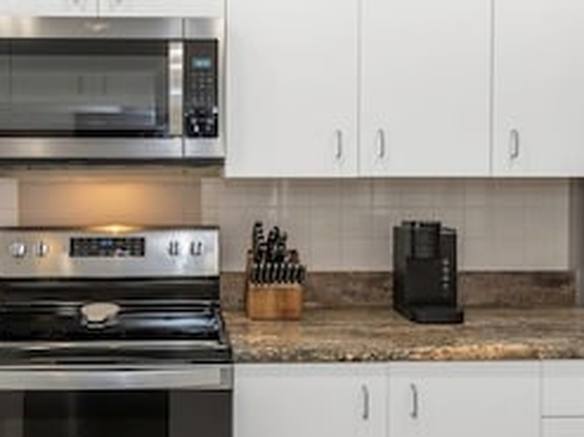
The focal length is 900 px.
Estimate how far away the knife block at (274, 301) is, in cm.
281.2
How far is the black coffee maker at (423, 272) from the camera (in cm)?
280.3
